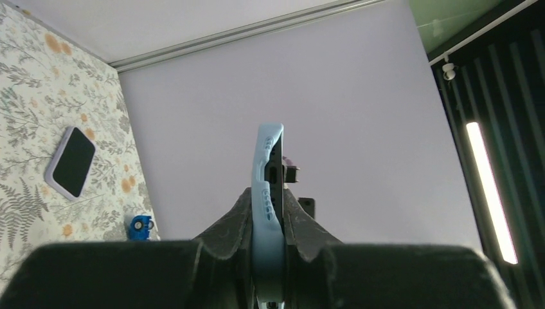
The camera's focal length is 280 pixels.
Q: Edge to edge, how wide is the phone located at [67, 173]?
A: Approx. 7.4 cm
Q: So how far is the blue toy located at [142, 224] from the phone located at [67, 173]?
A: Approx. 22.2 cm
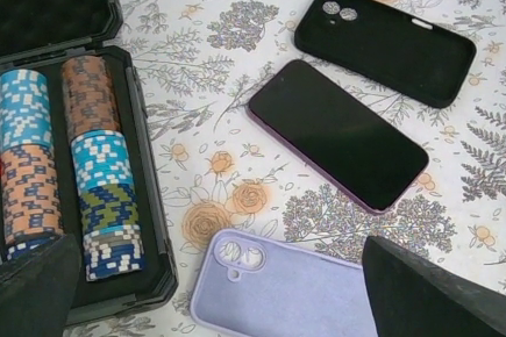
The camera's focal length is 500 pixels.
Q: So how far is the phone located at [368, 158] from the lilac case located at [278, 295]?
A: Approx. 13.3 cm
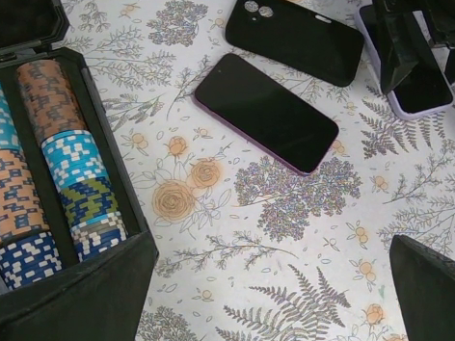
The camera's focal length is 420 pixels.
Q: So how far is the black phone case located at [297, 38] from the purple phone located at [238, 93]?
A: Approx. 10.3 cm
